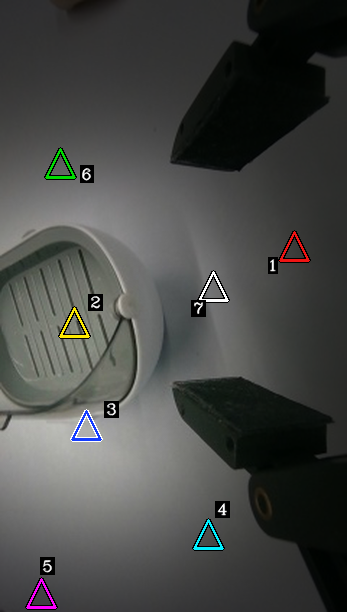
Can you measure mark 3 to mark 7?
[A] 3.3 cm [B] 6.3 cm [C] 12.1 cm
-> [C]
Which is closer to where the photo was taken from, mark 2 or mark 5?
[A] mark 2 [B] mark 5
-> [A]
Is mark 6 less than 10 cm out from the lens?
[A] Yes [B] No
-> [B]
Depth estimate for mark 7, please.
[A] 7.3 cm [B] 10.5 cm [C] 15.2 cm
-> [C]
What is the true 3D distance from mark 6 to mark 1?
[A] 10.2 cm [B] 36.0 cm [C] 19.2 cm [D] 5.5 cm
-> [C]
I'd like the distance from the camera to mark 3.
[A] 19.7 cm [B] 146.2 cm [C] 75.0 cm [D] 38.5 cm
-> [A]
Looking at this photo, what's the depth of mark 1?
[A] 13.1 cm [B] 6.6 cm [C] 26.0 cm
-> [A]
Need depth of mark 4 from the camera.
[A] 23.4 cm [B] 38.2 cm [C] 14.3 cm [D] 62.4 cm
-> [C]
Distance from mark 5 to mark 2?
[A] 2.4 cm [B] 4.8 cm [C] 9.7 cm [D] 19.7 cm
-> [D]
